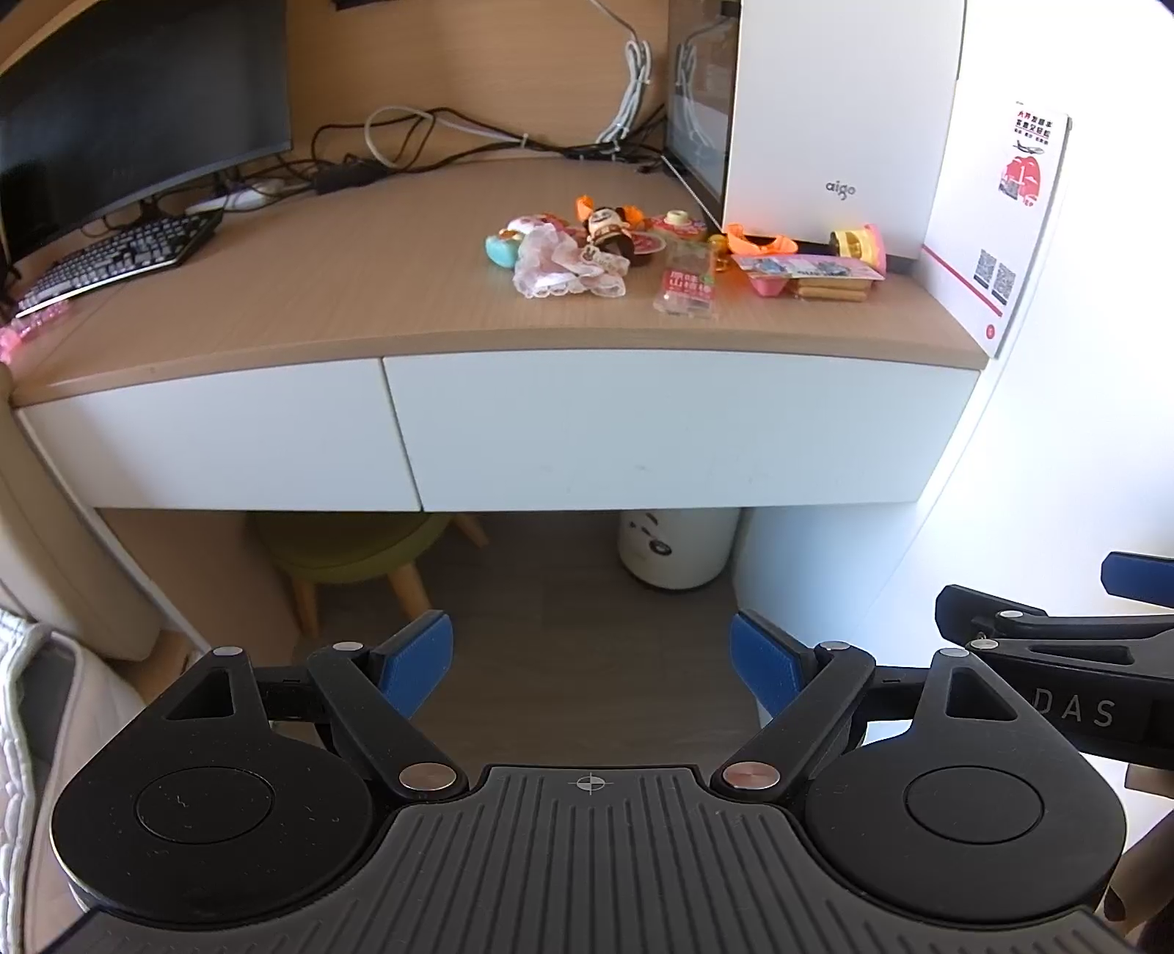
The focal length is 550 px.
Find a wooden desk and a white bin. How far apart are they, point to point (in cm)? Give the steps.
Wooden desk: pixel (293, 309), depth ~ 37.1 cm
White bin: pixel (678, 547), depth ~ 104.4 cm
Difference across the image ~ 48.0 cm
Depth difference = 104.4 - 37.1 = 67.3 cm
Straight-line distance = sqrt(difference across the image**2 + depth difference**2) = sqrt(48.0**2 + 67.3**2) = 82.7 cm
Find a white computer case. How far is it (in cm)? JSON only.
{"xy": [829, 110], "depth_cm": 34.1}
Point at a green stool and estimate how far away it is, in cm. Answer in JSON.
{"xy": [352, 547], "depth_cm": 79.9}
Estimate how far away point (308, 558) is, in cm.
79.6
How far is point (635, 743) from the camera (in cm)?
91.4
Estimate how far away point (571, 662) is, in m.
1.029
